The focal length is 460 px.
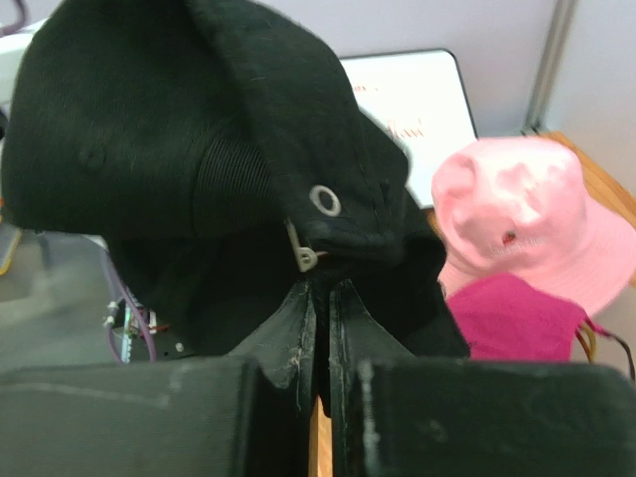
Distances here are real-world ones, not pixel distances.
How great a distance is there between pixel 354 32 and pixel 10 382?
848 millimetres

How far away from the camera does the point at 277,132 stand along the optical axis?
0.370 ft

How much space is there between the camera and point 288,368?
0.244ft

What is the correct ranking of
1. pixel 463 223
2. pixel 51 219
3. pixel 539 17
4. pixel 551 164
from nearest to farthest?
pixel 51 219 < pixel 551 164 < pixel 463 223 < pixel 539 17

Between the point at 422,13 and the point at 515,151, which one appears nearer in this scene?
the point at 515,151

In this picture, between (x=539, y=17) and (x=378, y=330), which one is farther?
(x=539, y=17)

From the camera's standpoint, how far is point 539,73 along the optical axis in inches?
36.04

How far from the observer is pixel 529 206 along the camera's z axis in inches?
18.33

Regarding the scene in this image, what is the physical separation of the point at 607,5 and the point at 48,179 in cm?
91.1

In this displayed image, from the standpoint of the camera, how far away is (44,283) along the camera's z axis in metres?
0.750

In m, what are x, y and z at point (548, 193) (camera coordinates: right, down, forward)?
(0.238, -0.046, 0.459)

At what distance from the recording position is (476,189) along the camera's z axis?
19.34 inches

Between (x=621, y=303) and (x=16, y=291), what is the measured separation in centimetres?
92.4

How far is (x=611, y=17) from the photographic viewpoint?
73.5cm

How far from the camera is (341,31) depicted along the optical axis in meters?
0.786

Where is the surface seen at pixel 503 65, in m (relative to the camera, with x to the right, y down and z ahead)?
(0.373, -0.346, 0.893)

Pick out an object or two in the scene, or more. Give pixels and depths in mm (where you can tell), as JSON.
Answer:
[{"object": "strap buckle", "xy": [307, 258]}, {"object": "pink hat", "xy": [531, 224], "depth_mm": 463}]

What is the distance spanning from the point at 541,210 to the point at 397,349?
43.6 centimetres
